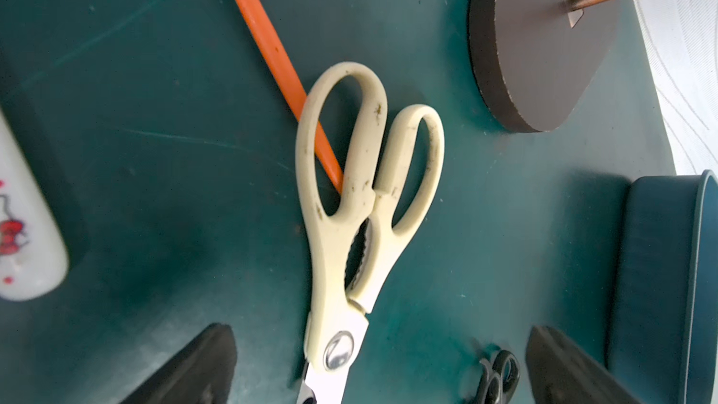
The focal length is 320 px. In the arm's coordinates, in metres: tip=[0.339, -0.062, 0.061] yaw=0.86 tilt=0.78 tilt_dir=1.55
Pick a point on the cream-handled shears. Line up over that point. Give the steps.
Cream-handled shears: at (326, 253)
Going straight down, the gripper lands at: (321, 300)
Offset right in the image ~ 0.001 m
Offset up in the image ~ 0.018 m
Image right, in the arm's axes = (cos(yaw), sin(yaw)) = (cos(0.86), sin(0.86)) = (0.652, 0.758)
Image up, in the arm's axes = (-sin(yaw), cos(yaw)) = (-0.758, 0.652)
Move = offset right * image right + offset up * image up = 0.001 * (0.652, 0.758) + 0.018 * (-0.758, 0.652) = (-0.013, 0.012) m
Target = tip + move = (0.339, -0.062) + (-0.013, 0.012) = (0.326, -0.050) m
Length of the move = sqrt((-0.013)**2 + 0.012**2) = 0.018 m
Lined up before the move (within 0.02 m)? 0.018 < 0.02, so yes
